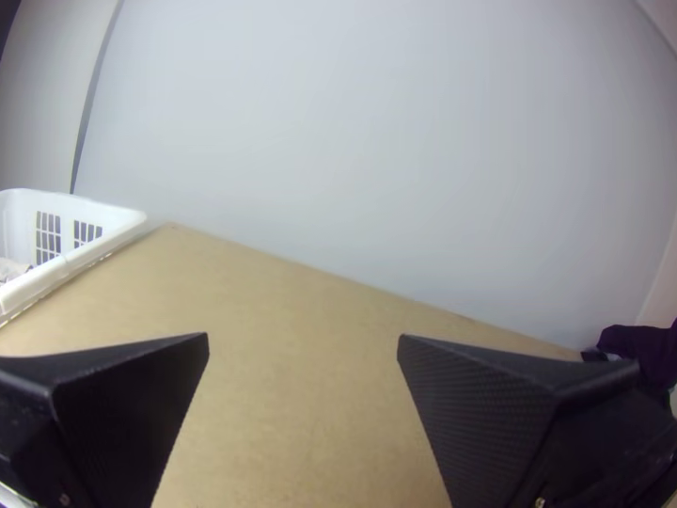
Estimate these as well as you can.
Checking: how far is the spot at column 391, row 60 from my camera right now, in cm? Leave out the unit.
58.8
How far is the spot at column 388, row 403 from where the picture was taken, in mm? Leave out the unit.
301
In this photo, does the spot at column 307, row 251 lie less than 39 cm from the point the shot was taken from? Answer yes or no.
no
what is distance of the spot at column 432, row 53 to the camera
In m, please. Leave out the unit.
0.582
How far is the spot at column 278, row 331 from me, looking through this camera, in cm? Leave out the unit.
35.5
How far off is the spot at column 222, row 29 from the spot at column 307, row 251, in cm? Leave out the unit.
54.0
